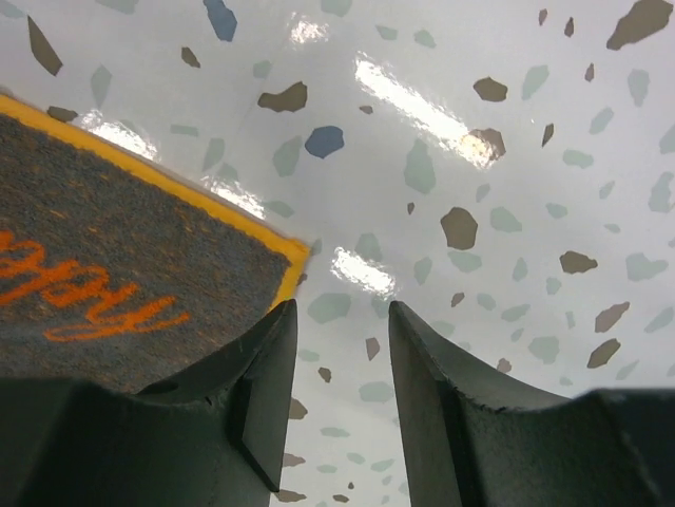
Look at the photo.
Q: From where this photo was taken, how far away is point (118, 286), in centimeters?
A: 18.4 cm
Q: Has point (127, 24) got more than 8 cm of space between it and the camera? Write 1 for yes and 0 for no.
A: 1
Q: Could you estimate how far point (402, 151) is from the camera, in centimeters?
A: 17.0 cm
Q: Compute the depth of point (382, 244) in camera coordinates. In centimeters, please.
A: 18.6 cm
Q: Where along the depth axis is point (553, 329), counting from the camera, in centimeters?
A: 21.1 cm
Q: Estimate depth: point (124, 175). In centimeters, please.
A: 16.7 cm
